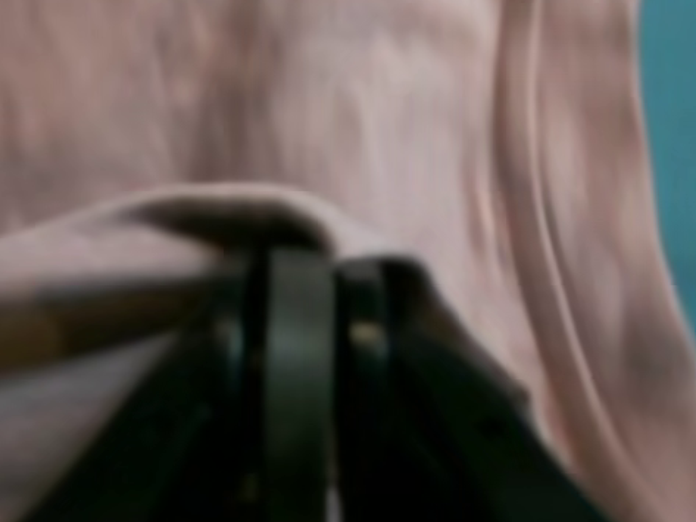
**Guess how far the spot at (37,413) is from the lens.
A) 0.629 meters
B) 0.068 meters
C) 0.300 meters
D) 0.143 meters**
D

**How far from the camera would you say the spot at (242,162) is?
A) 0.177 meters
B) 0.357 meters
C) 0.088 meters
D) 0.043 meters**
A

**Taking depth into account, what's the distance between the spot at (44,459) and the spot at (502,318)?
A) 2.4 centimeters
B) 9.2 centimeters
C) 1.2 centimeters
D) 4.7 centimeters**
B

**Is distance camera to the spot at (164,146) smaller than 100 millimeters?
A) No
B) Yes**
A

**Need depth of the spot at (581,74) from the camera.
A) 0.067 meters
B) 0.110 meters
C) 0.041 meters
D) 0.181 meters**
D

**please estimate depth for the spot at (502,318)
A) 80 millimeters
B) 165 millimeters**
B

